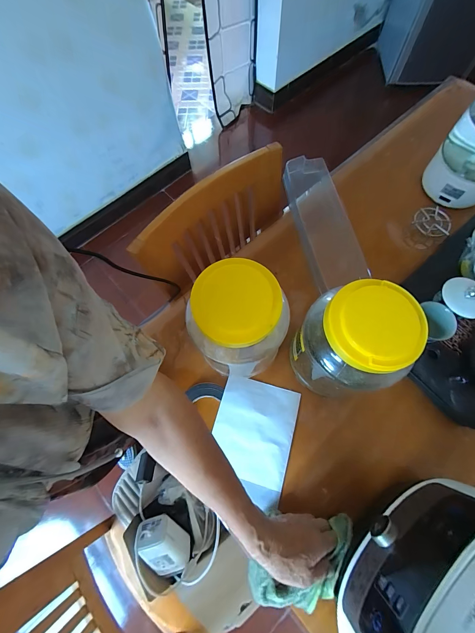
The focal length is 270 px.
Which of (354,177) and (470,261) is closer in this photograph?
(470,261)

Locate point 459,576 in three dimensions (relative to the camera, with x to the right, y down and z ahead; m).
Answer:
(0.196, 0.230, 0.235)

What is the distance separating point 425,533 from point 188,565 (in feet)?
1.719

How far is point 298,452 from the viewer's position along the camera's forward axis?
464mm

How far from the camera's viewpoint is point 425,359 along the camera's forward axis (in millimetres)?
495

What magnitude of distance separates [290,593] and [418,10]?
2.807 m

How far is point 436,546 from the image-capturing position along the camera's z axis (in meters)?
0.274

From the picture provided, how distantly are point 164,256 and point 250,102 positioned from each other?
1988mm

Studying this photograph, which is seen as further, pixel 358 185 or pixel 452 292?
pixel 358 185

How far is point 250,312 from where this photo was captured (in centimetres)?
33.6

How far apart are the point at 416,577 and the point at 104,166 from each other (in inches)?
69.21

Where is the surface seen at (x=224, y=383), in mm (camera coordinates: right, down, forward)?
(-26, 127, 504)

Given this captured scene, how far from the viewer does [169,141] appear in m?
1.524

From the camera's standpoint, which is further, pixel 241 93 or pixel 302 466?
pixel 241 93

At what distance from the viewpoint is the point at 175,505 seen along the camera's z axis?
62.5 cm

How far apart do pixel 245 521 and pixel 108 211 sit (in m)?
1.609

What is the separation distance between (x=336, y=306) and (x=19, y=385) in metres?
0.325

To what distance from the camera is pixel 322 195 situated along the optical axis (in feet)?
2.241

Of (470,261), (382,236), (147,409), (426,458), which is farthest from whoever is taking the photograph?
(382,236)

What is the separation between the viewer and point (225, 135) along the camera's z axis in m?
2.163

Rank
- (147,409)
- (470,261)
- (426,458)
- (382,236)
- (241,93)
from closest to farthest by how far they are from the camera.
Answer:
1. (147,409)
2. (426,458)
3. (470,261)
4. (382,236)
5. (241,93)

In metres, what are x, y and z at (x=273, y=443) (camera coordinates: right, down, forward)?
(0.065, 0.226, 0.473)

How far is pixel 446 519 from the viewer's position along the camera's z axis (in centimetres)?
28.9
